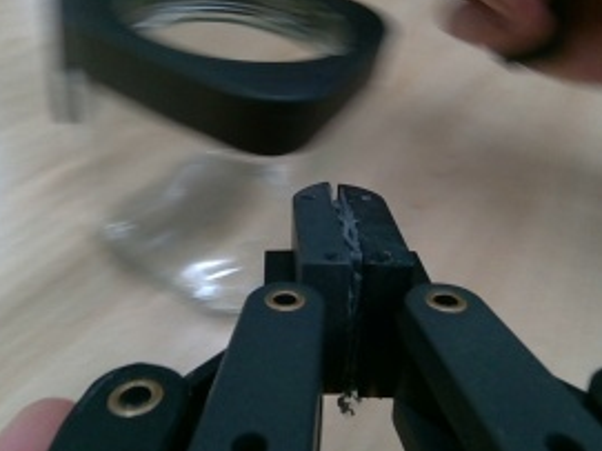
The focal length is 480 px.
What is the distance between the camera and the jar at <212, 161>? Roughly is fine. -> 21 cm
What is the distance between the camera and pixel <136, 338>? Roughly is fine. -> 14 cm
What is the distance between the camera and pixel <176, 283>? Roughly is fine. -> 16 cm
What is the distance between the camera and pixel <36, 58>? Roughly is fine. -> 24 cm
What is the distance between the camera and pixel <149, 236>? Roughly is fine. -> 17 cm
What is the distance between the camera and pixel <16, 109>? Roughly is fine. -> 21 cm
